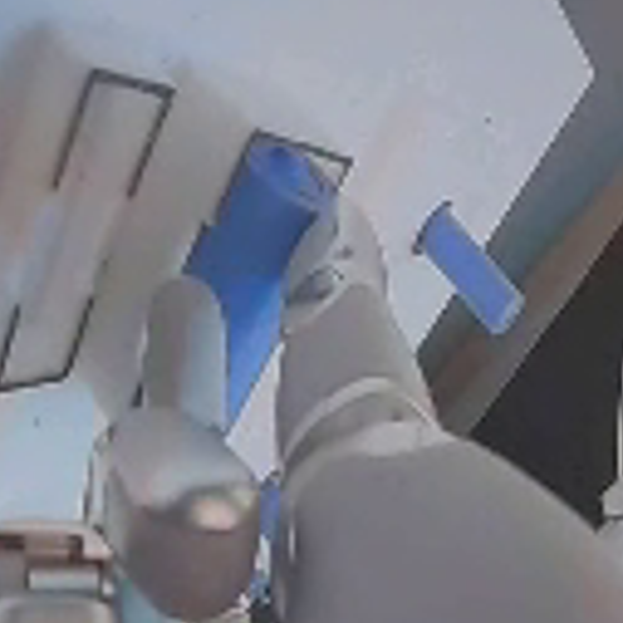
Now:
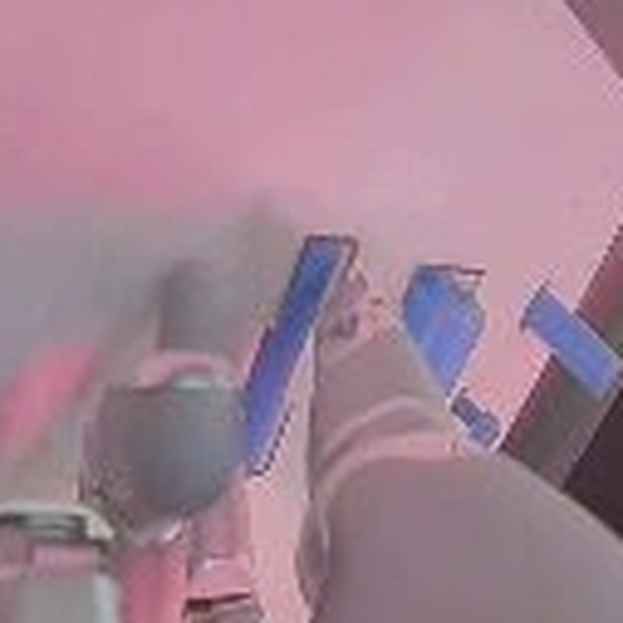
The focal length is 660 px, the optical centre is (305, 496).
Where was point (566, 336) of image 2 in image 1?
[469, 270]
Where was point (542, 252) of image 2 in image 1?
[446, 171]
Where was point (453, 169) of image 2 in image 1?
[333, 43]
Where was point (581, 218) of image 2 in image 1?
[495, 141]
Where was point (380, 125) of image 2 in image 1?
out of view
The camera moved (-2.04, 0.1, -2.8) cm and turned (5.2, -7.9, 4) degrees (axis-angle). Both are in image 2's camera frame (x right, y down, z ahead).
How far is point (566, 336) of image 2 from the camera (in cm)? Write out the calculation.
Same point in image 1: (469, 270)
Lens distortion: too large to triangulate
Depth by eye ≈ 24.9 cm
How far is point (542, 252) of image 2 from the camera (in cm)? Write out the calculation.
Same point in image 1: (446, 171)
Lens distortion: too large to triangulate
Depth by eye ≈ 25.0 cm
